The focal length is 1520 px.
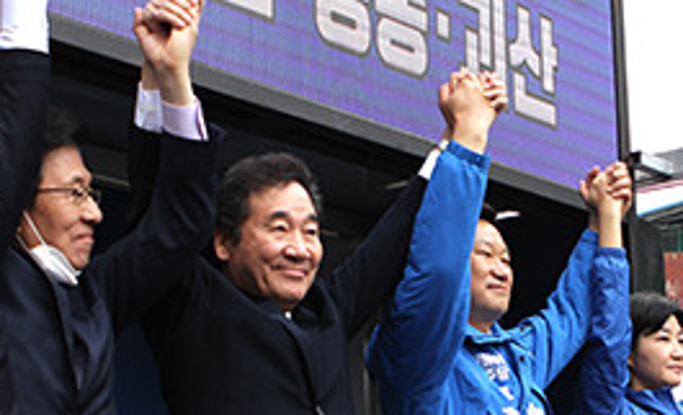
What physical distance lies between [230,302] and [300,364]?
0.22 metres

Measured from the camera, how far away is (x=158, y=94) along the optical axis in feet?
11.9

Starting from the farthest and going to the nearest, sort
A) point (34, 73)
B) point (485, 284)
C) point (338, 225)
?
1. point (338, 225)
2. point (485, 284)
3. point (34, 73)

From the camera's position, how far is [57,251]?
3.37 m

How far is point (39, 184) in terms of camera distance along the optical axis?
134 inches

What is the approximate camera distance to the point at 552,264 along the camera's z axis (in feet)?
18.9

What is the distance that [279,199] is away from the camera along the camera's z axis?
384cm

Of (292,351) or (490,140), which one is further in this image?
(490,140)

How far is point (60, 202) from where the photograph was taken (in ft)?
11.2

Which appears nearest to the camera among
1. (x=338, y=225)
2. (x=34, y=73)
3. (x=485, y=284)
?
(x=34, y=73)

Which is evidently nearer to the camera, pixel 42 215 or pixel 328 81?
pixel 42 215

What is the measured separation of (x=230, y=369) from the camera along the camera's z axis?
353 centimetres

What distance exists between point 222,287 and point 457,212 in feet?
2.17

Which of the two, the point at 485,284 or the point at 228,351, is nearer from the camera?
the point at 228,351

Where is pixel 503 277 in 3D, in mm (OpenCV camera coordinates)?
(483, 207, 4510)

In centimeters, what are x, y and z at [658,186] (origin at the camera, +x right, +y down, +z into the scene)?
(112, -7, 535)

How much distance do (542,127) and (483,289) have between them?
3.82ft

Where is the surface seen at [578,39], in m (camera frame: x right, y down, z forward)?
(0.89, -0.63, 5.72)

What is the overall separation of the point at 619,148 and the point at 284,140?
1627 mm

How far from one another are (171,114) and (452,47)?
183 centimetres

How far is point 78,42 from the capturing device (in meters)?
3.92

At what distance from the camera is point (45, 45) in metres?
3.21

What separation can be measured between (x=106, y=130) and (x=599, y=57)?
2045 mm
